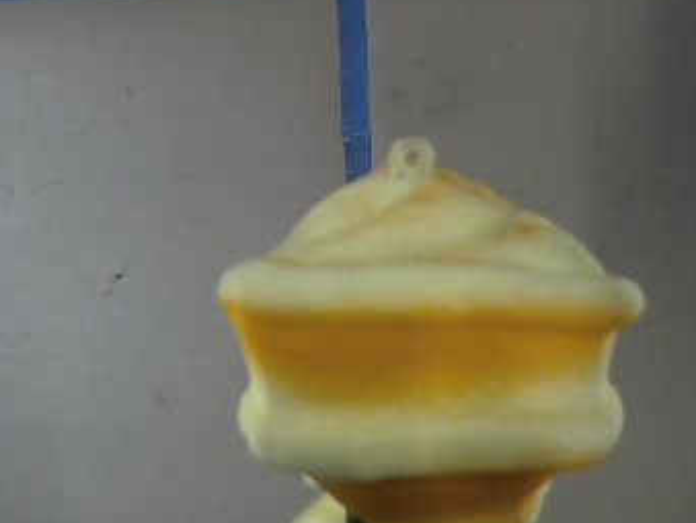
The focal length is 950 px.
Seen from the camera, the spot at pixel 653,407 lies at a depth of 38 cm.
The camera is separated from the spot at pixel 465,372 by 13 cm.
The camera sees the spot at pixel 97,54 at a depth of 34 cm.
